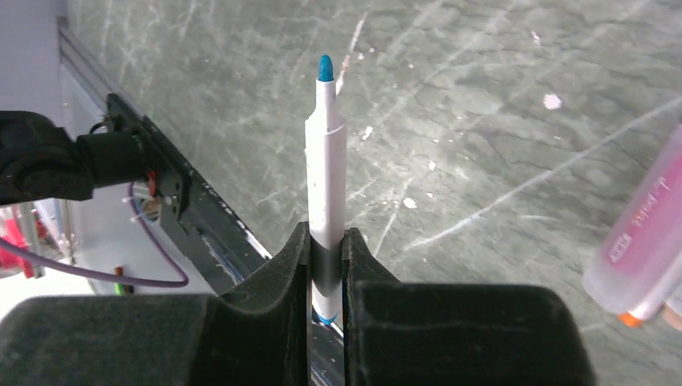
> Estimate how far the spot at pixel (120, 330) lies from the spot at pixel (32, 289) in the physical scene. (Unit: millimeters) A rough figure will do.
1580 mm
> How far do you reckon the spot at pixel (273, 361) is from the spot at pixel (196, 301)? (Unit: millimeters) A rough figure will do.
27 mm
> camera to the spot at pixel (588, 177) distance pls
(Unit: millimeters) A rough figure will do.
158 mm
> I'm trying to tell which is farther from the camera, the spot at pixel (32, 289) or the spot at pixel (120, 330).
the spot at pixel (32, 289)
> how far away is the spot at pixel (158, 227) from the spot at pixel (547, 76)
(Unit: millimeters) A rough figure will do.
475 mm
> Estimate the camera's range to the spot at pixel (273, 361). (Unit: millimeters) A rough figure will do.
58 mm
> Distance of the spot at pixel (158, 227) from camera < 600 mm? Reply YES or NO.
YES
> The spot at pixel (196, 301) or the spot at pixel (547, 76): which one is nearer the camera?
the spot at pixel (196, 301)
